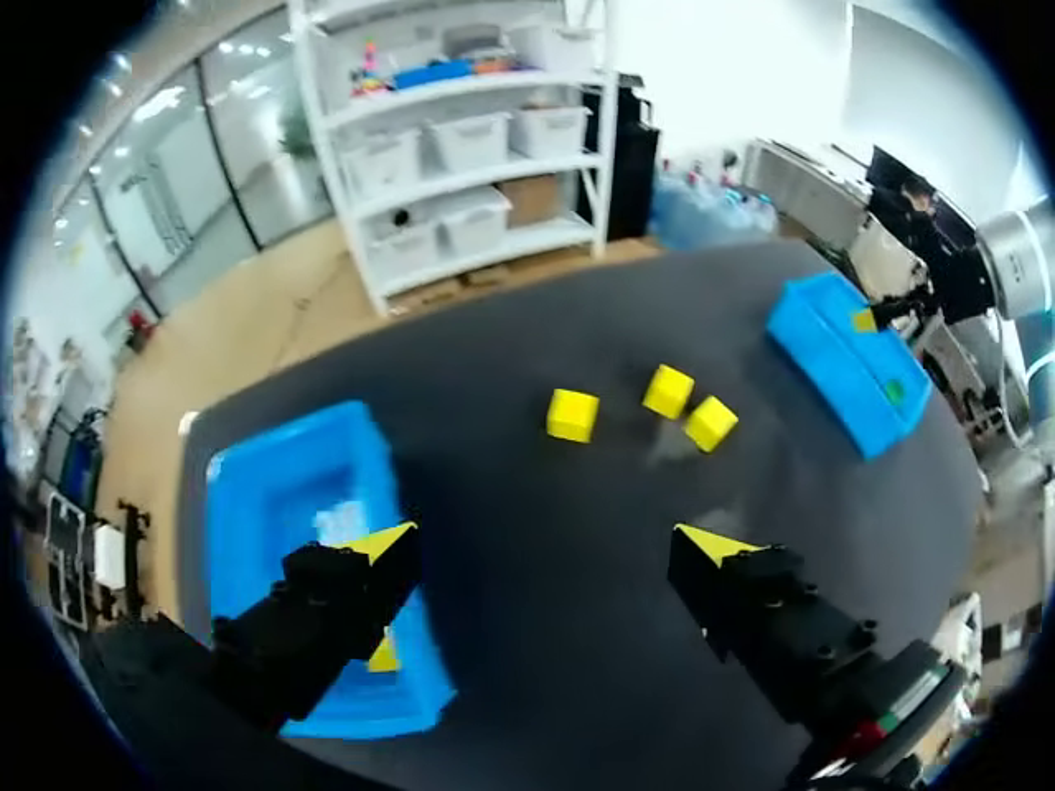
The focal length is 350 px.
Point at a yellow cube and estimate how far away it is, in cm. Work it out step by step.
Position in the image: (572, 411)
Endpoints: (565, 439), (577, 393)
Apparent span = √((577 - 565)² + (439 - 393)²) = 48 px
Physical span ≈ 3.9 cm
Distance = focal length · physical span / apparent span = 350 · 3.9 / 48 = 28.4 cm
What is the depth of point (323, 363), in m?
0.346
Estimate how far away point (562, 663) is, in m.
0.193
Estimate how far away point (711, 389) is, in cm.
32.3
